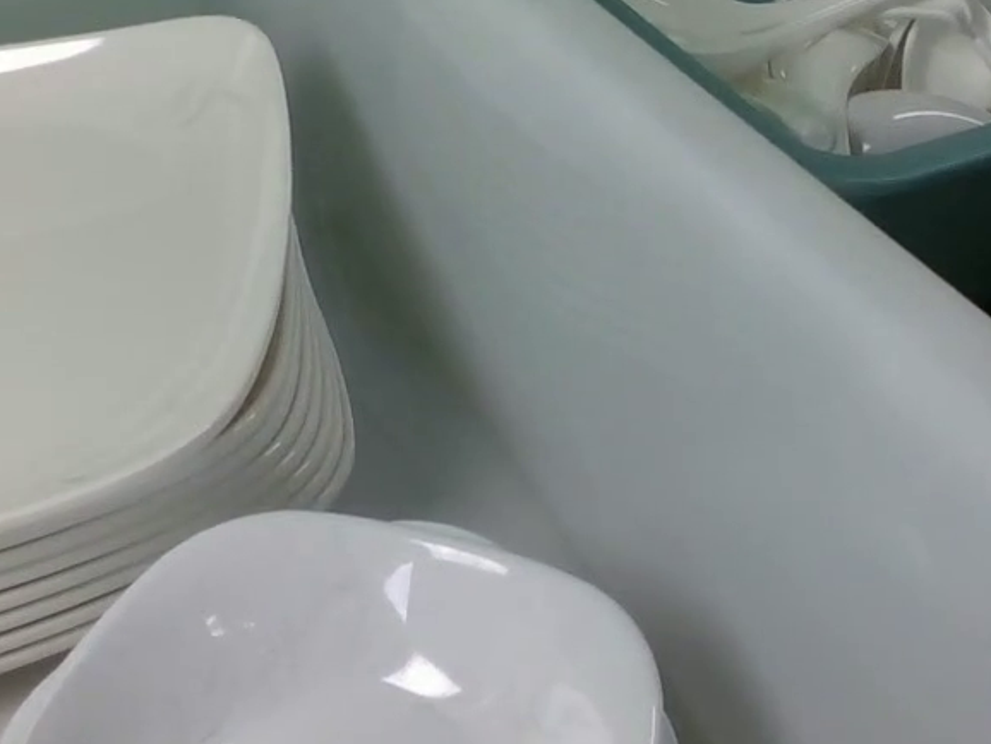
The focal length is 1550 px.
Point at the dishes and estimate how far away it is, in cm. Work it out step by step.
Position in the image: (340, 712)
Opposite edges: (31, 697), (662, 697)
Apparent size = 662 − 31 = 631 px
True size ≈ 13.2 cm
Depth = focal length × true size / apparent size = 1550 × 13.2 / 631 = 32.4 cm
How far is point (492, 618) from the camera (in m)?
0.34
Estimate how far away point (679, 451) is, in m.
0.35
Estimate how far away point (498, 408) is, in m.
0.45
